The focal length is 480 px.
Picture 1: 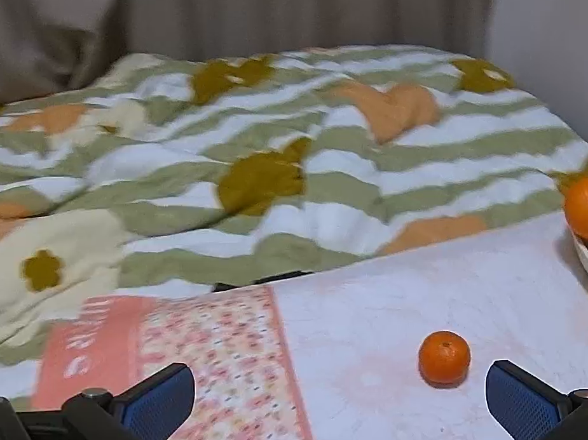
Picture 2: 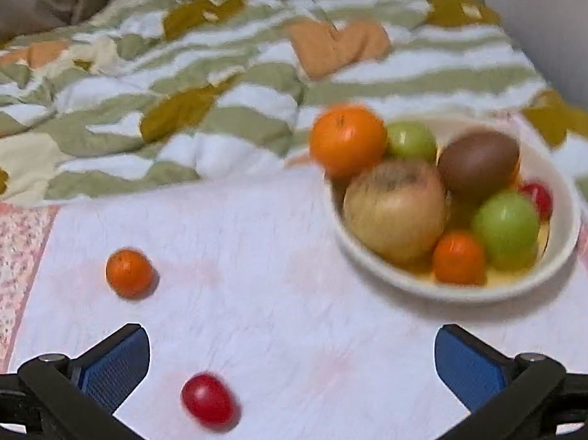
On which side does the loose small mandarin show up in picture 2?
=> left
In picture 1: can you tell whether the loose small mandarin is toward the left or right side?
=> right
